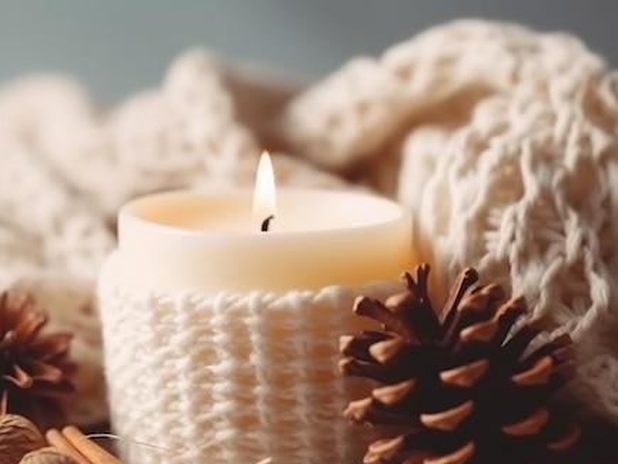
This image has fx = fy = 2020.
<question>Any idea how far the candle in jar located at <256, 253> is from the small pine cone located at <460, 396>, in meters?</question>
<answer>0.064 meters</answer>
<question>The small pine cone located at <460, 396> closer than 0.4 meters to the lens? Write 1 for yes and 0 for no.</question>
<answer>0</answer>
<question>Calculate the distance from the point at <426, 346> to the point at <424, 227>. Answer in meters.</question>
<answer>0.066 meters</answer>
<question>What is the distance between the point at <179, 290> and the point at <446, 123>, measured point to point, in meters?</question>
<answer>0.126 meters</answer>
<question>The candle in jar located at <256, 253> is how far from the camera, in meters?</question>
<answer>0.510 meters</answer>
